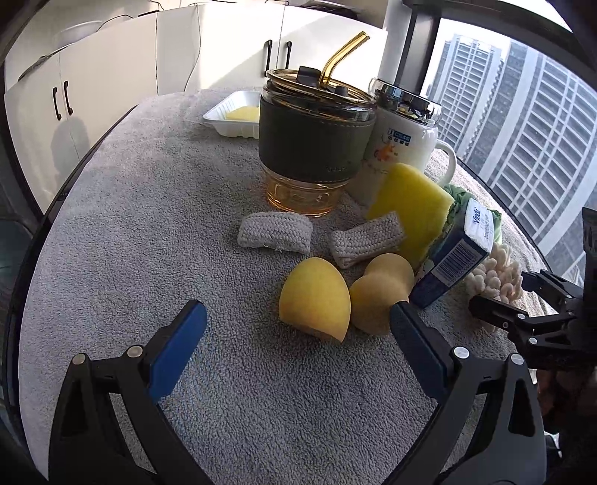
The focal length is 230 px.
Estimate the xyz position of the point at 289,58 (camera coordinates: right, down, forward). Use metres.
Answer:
(-0.021, -0.567, 0.564)

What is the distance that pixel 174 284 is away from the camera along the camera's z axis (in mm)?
139

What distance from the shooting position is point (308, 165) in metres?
0.153

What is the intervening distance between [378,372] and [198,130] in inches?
14.43

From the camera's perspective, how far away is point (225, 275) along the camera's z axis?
0.494ft

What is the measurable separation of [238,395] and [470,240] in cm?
15.3

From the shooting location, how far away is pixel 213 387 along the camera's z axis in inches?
3.97

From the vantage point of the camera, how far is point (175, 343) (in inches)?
2.96

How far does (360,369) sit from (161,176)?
0.256 metres

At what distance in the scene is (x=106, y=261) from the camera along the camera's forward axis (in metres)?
0.137

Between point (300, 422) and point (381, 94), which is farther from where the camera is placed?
point (381, 94)

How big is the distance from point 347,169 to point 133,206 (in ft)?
0.646

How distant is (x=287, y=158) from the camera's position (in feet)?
0.502

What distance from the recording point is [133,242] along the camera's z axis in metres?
0.155

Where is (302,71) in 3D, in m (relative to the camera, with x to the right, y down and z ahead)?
(0.005, -0.145, 0.161)

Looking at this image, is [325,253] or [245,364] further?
[325,253]

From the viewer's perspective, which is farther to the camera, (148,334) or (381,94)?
(381,94)

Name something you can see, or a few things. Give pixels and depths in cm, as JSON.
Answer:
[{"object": "white tray", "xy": [234, 119], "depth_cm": 27.4}, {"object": "yellow sponge block", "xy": [410, 209], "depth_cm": 15.0}]
